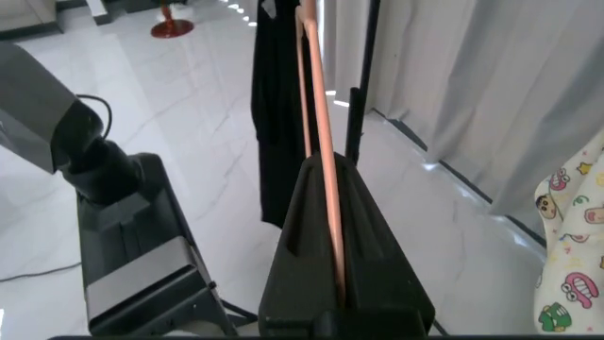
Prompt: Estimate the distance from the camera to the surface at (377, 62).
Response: That's 1.71 metres.

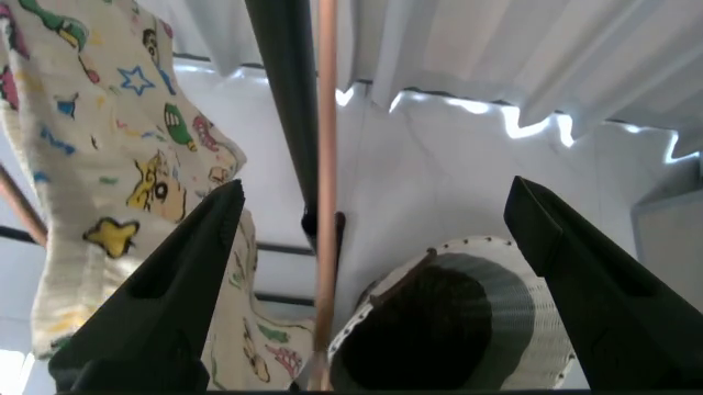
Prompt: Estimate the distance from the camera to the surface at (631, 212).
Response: That's 1.16 metres.

